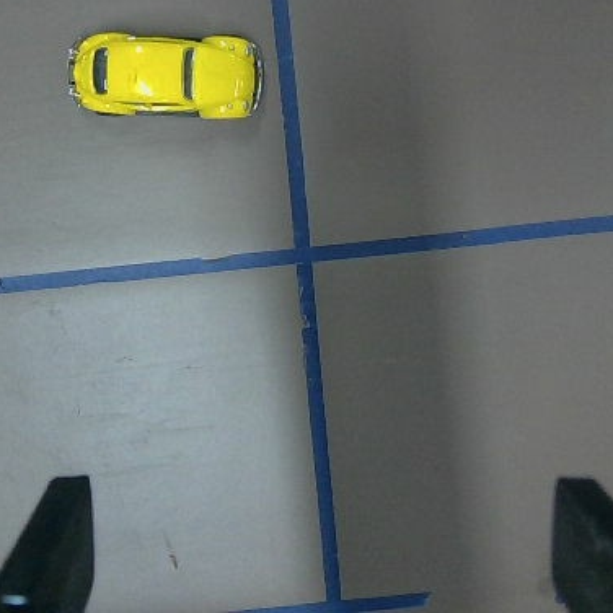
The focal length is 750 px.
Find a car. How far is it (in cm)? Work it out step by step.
Pixel: (121, 74)
Edges: (68, 73), (260, 78)
Size in the image = √((260 - 68)² + (78 - 73)²) = 192 px
Physical size ≈ 11.3 cm
Depth = focal length × physical size / size in the image = 750 × 11.3 / 192 = 44.1 cm
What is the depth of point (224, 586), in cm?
50.1
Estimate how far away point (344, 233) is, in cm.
47.3
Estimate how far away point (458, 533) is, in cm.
49.9
